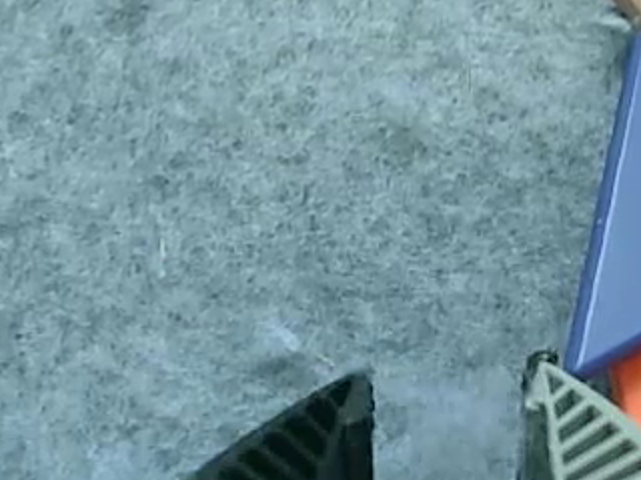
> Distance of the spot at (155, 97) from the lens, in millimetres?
Estimated at 186mm.
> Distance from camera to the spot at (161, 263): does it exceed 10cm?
Yes
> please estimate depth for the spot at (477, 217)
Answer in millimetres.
160mm, roughly.
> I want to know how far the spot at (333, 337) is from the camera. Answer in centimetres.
About 16.2cm from the camera.
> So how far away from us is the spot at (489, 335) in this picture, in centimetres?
Roughly 15.4cm.
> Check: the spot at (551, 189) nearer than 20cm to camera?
Yes
